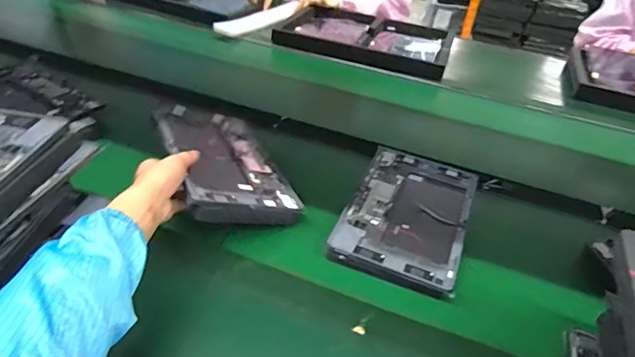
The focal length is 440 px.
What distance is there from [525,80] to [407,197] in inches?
92.60

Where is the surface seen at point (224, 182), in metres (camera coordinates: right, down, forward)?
(-0.124, 0.005, 0.586)

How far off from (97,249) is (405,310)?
333mm

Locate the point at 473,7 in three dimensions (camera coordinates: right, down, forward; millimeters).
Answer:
(933, -1025, 2649)

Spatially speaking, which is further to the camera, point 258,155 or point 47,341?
point 258,155

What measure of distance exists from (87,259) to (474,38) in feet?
8.982

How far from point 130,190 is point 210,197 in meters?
0.096

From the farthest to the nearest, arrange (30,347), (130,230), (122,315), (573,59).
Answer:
(573,59)
(130,230)
(122,315)
(30,347)

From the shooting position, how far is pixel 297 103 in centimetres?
120.7

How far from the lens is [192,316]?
50.5cm

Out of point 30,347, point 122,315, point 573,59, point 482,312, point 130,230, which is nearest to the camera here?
point 30,347

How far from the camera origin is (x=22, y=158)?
1.468 feet

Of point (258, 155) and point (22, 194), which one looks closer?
point (22, 194)

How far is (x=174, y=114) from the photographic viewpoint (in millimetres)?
711

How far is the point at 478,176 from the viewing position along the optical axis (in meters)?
0.708

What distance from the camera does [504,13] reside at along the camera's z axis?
8.545 feet

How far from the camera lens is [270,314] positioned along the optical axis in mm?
513

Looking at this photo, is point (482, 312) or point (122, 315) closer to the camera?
point (122, 315)

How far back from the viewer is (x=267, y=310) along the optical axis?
0.515 meters

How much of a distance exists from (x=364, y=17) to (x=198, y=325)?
109.0 centimetres

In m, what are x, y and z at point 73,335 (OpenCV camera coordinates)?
(-0.190, 0.122, 0.344)

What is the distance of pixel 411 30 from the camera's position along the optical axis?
1228 mm

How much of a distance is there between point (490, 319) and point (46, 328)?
46.8 centimetres
